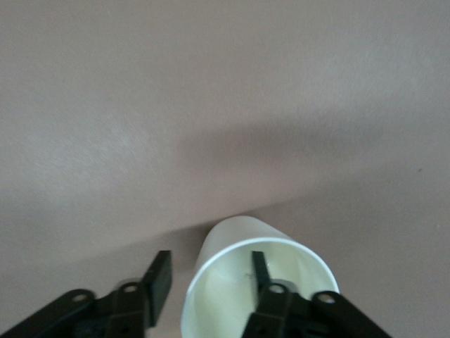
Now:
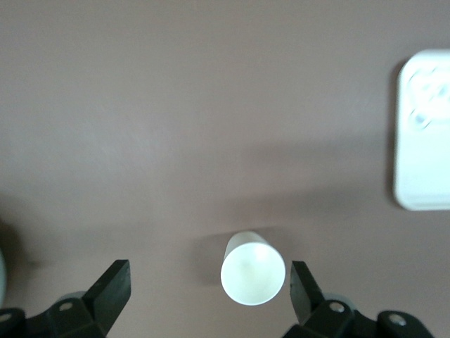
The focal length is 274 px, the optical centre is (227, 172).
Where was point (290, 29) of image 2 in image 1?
out of view
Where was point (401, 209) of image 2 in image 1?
out of view
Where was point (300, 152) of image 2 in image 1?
[325, 51]
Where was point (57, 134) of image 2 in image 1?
out of view
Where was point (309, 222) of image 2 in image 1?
[355, 187]
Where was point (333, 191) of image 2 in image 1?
[394, 121]
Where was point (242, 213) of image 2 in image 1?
[225, 184]
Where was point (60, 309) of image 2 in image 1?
on the gripper
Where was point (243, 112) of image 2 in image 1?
out of view
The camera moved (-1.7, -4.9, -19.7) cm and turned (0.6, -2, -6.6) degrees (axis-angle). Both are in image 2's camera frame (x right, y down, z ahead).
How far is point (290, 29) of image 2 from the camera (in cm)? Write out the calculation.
Match in image 1: out of view, so can't triangulate
Estimated depth: about 37.7 cm
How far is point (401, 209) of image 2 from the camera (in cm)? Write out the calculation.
Match in image 1: out of view, so can't triangulate
Estimated depth: about 40.7 cm
